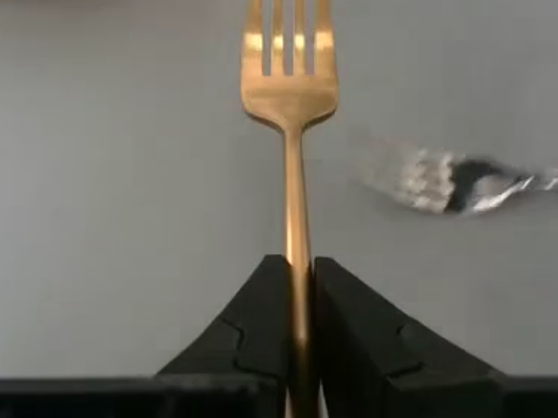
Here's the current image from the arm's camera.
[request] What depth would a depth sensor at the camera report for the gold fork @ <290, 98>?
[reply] 12 cm.
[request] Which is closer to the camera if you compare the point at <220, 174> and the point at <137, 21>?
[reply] The point at <220, 174>.
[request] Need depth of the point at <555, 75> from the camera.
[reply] 18 cm.
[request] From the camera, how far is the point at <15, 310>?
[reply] 15 cm.
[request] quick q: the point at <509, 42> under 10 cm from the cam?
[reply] No.
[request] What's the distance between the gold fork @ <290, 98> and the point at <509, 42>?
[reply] 11 cm.
